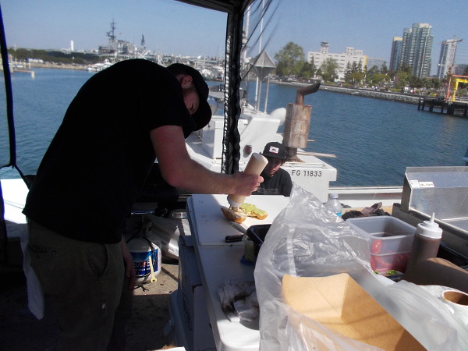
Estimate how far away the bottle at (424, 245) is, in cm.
103.9
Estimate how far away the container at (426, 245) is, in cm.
103.9
